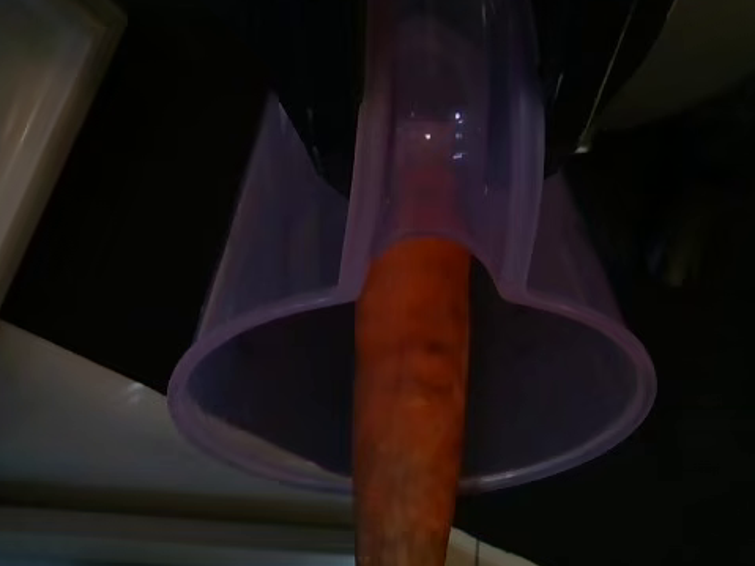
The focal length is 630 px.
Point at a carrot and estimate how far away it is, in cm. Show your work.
Pixel: (410, 428)
Edge pixels: (353, 434), (463, 436)
Apparent size = √((463 − 353)² + (436 − 434)²) = 110 px
Physical size ≈ 1.8 cm
Depth = focal length × physical size / apparent size = 630 × 1.8 / 110 = 10.3 cm
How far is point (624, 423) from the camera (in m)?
0.125
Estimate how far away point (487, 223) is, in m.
0.086
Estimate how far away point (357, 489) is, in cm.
10.2
